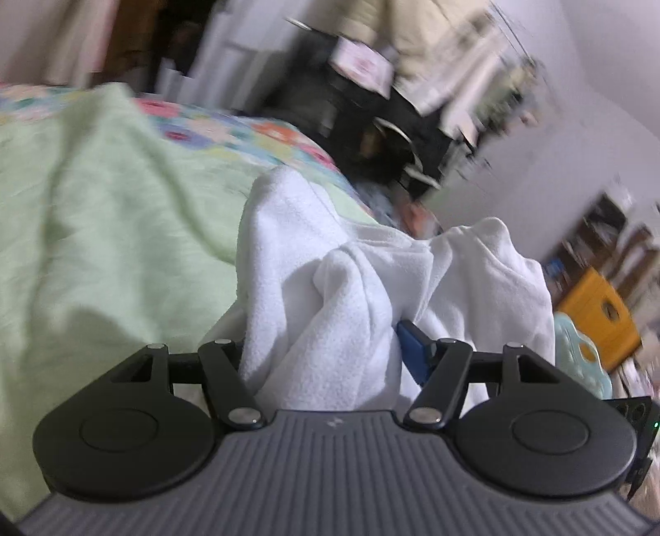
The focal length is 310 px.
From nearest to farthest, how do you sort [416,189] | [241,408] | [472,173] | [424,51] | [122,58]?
[241,408] < [122,58] < [424,51] < [416,189] < [472,173]

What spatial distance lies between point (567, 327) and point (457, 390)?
904 mm

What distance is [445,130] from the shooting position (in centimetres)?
133.4

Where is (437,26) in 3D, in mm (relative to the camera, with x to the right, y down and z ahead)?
(464, -1031, 1028)

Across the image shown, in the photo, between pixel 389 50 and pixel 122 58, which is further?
pixel 389 50

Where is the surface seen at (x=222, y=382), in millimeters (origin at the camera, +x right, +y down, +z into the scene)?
(-30, 34, 75)

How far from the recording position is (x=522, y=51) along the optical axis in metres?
1.378

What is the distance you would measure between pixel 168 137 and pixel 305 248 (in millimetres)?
642

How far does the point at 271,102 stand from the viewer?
46.79 inches

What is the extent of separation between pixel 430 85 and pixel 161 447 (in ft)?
5.115

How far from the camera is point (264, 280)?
0.351 ft

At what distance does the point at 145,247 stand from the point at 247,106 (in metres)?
1.171

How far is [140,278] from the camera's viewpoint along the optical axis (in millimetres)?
284

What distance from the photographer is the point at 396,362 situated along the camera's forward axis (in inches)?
4.51

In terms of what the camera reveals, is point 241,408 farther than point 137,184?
No

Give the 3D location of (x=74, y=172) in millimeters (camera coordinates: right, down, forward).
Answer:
(-357, -118, 303)

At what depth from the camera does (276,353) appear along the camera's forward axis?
3.92 inches

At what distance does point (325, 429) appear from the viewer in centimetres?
6.2

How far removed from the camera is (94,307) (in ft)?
0.721

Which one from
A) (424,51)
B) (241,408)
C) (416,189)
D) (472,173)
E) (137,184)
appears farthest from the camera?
(472,173)

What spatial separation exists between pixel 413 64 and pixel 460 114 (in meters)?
0.342

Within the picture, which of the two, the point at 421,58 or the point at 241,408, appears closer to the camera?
the point at 241,408

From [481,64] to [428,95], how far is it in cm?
36.3
